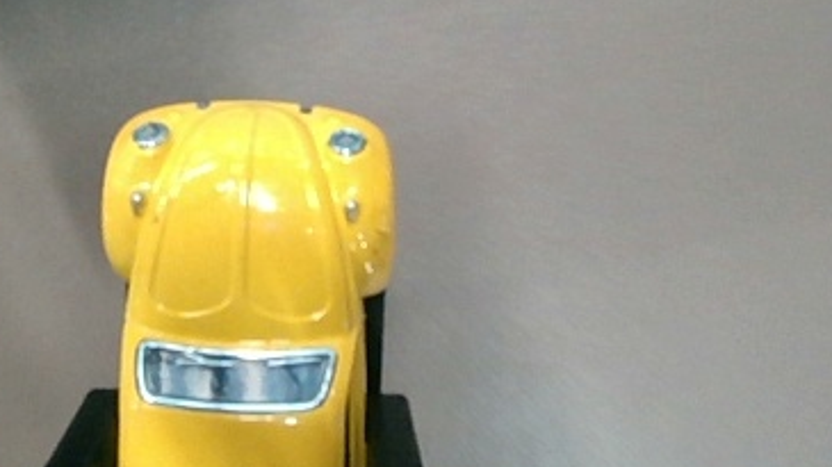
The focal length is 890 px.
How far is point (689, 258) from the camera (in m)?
0.24
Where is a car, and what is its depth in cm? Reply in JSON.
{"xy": [245, 210], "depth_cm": 13.5}
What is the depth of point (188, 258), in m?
0.14
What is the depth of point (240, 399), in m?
0.13
